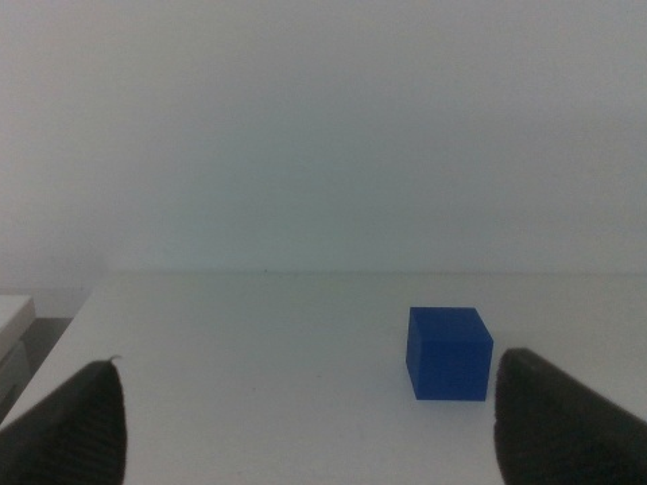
The segment joining the blue cube seen at (449, 353) and pixel (541, 144) has a length of 27.9 centimetres.
Between pixel (541, 144) and the blue cube seen at (449, 353), the one lying at greater depth is pixel (541, 144).
The estimated distance from pixel (100, 42) to pixel (520, 209) is 44.4 centimetres.
In camera coordinates, pixel (520, 209) has a depth of 64.2 centimetres.
The distance between the lens and pixel (417, 175) is 62.2 centimetres.
